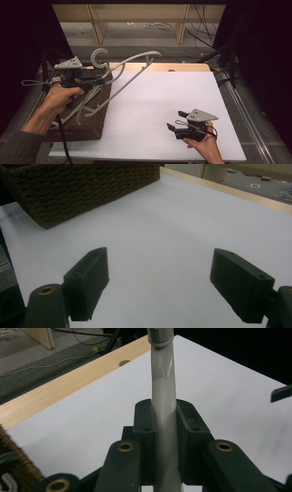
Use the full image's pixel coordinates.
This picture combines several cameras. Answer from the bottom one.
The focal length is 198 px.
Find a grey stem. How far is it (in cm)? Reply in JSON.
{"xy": [163, 378], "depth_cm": 11.6}
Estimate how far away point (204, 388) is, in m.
0.525
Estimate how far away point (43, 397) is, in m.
0.471
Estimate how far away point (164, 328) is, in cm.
10.3
